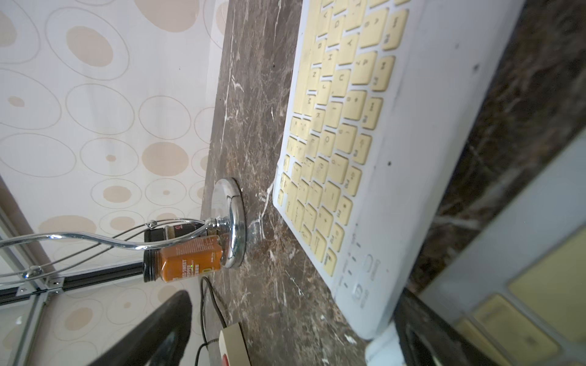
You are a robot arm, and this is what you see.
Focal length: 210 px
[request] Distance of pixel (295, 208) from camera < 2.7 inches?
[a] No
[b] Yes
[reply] a
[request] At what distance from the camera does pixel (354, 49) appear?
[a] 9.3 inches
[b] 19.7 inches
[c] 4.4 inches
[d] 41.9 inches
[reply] c
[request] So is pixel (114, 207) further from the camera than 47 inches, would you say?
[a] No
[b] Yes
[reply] a
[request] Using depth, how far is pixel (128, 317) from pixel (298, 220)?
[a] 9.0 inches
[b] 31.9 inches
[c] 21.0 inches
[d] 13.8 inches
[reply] b
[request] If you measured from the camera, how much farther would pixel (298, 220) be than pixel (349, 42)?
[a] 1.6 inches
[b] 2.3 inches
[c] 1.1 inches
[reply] a
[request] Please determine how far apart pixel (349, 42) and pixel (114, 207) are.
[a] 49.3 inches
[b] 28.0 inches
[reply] b
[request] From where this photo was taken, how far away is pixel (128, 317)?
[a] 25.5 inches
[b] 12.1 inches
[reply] a
